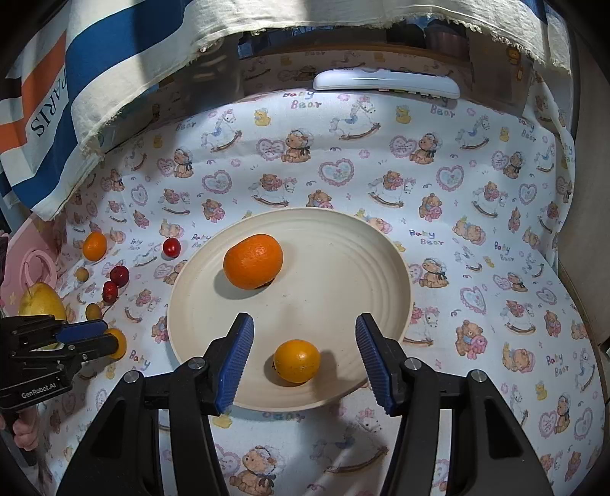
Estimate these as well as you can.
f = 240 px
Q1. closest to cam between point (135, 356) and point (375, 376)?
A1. point (375, 376)

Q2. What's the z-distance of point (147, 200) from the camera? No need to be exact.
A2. ~26 centimeters

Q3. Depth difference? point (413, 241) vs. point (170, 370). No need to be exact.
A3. ~8 centimeters

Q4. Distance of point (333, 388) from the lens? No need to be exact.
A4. ~12 centimeters

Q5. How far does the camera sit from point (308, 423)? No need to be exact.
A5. ~12 centimeters

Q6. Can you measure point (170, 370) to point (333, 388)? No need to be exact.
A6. ~13 centimeters

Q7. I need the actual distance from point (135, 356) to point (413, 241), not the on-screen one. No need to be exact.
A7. ~30 centimeters

